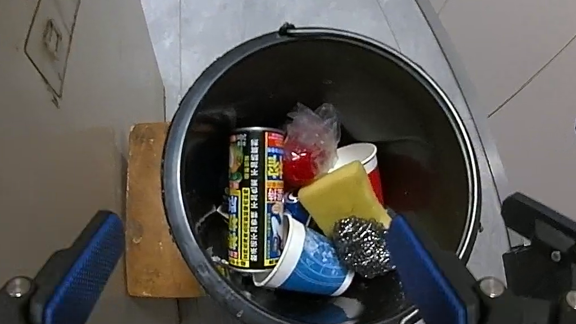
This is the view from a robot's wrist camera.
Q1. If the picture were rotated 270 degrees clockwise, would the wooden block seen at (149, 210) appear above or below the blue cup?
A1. below

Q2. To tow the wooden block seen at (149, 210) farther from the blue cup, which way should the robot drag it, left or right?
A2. left

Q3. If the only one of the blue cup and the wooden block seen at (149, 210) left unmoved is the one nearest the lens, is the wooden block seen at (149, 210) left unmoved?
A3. no

